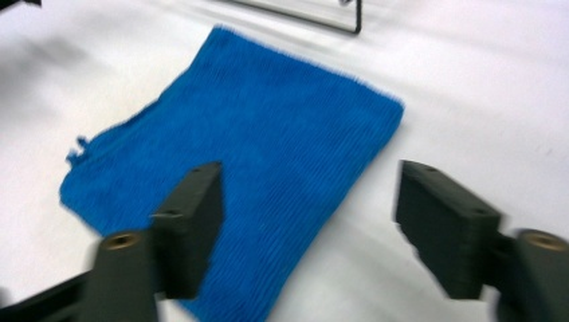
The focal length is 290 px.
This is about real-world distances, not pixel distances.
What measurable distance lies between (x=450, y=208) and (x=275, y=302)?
0.09m

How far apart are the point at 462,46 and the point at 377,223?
15.0cm

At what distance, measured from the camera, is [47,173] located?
21.2 cm

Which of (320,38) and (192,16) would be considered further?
(192,16)

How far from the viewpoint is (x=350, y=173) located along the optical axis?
0.499 ft

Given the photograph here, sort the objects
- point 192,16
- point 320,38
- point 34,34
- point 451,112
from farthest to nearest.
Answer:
1. point 34,34
2. point 192,16
3. point 320,38
4. point 451,112

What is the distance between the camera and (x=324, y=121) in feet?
0.56

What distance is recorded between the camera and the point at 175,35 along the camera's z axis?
0.959 feet

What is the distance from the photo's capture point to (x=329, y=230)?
14.8 cm

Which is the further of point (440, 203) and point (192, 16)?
point (192, 16)

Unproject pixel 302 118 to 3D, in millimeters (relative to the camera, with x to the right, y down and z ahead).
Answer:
(11, -25, 174)

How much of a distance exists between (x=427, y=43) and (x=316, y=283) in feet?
0.61

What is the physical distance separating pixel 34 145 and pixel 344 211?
250 millimetres

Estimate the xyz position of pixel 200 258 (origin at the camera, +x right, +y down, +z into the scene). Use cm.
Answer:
(-2.1, 2.5, 7.4)

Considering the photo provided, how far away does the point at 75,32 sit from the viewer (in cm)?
34.2

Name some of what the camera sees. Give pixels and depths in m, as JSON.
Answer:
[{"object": "cloth", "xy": [254, 154], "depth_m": 0.168}]

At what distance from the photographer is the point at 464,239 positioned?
0.07m

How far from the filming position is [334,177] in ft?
0.49
